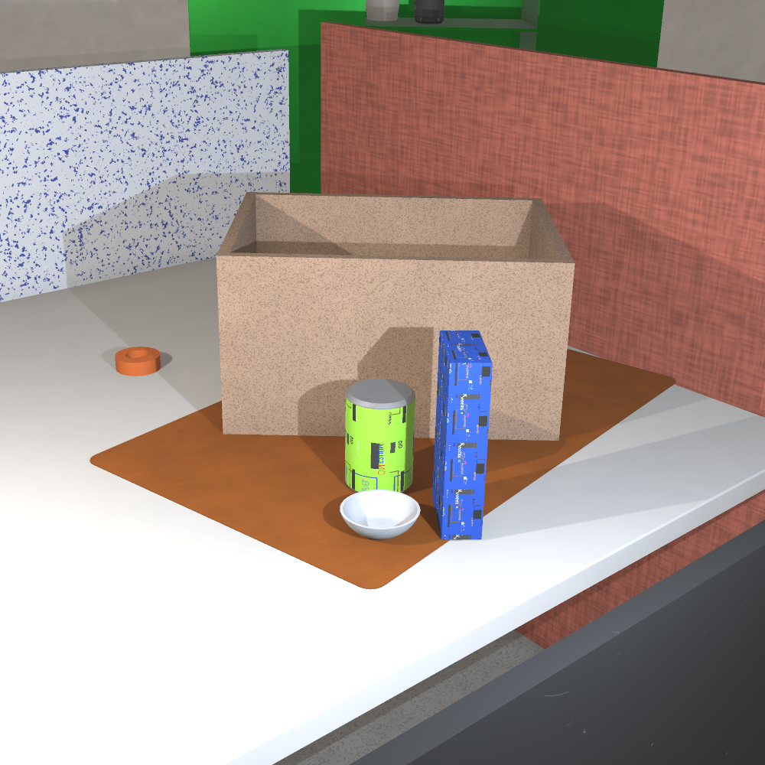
I want to know how far the box at pixel (461, 434) is from the camera.
[a] 109 cm [b] 155 cm
a
Estimate depth: the can at pixel (379, 435).
[a] 230 cm [b] 118 cm [c] 61 cm [d] 31 cm
b
How far back from the lens is the bowl at pixel (379, 513)?
[a] 117 cm [b] 254 cm [c] 54 cm
a
How far is point (513, 430) from where the picture was taken?
[a] 93 cm [b] 135 cm [c] 196 cm [d] 285 cm
b
Is point (170, 734) more in the foreground than point (400, 387)?
[a] No [b] Yes
b
